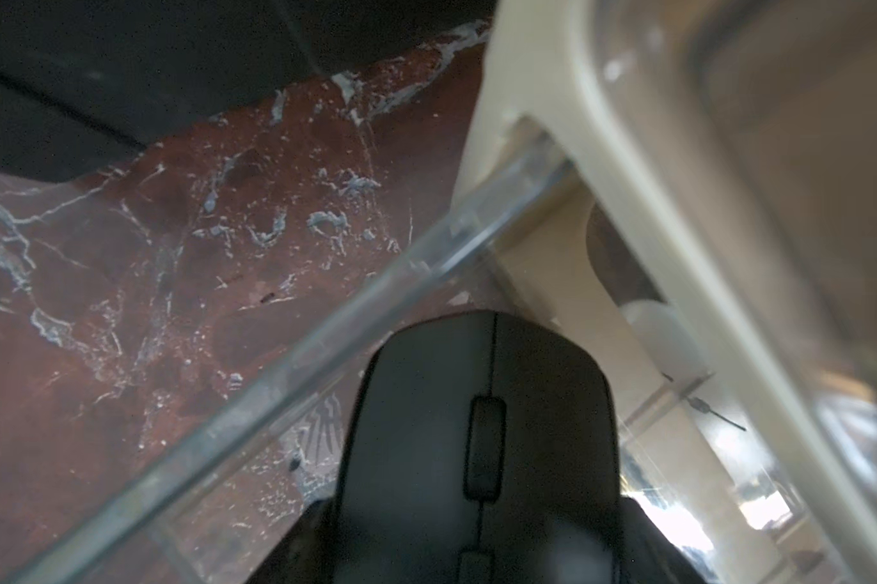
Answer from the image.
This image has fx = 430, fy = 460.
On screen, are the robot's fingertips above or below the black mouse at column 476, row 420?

below

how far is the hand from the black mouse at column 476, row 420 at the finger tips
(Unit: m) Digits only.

0.024

